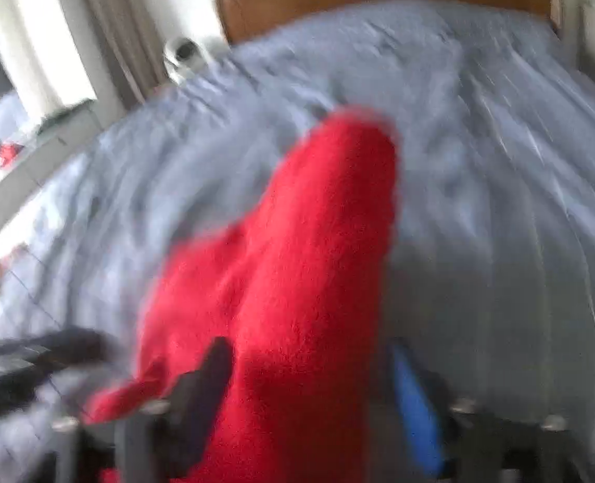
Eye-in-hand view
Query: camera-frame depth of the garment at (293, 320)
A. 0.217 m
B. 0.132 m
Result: B
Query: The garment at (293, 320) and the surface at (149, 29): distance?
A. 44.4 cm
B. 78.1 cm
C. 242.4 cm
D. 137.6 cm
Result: C
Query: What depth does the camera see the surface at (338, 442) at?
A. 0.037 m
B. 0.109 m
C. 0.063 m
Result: B
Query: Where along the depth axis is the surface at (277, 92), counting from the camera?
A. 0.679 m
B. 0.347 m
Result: A
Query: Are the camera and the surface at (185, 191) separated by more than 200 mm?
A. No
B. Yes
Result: B
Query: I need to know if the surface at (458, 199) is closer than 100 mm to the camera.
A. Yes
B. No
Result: B
